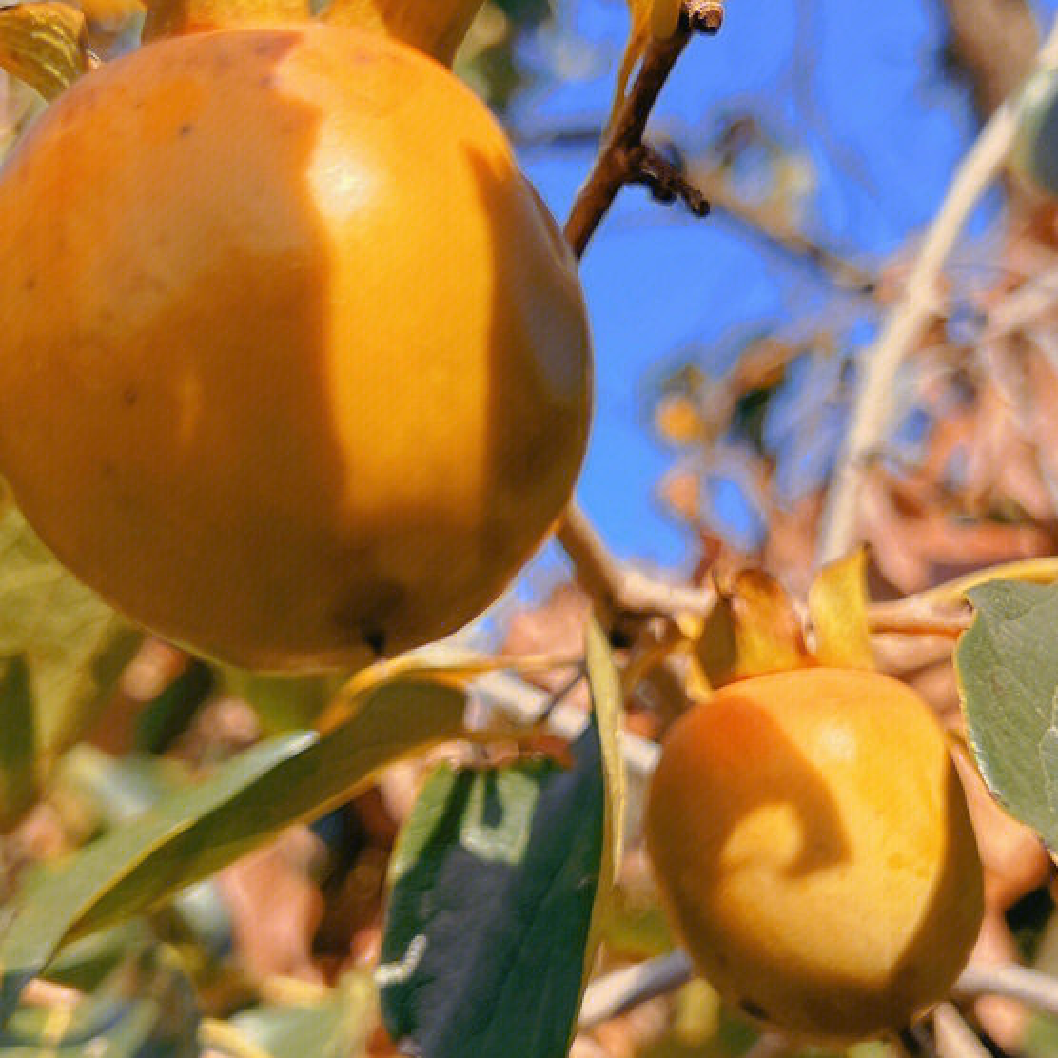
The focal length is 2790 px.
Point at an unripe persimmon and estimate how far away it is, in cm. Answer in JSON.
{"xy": [280, 345], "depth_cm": 20.9}
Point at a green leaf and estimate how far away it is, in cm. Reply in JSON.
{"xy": [497, 958], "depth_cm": 28.1}
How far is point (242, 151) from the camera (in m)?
0.212
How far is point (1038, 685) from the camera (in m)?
0.257
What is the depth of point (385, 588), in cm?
22.0
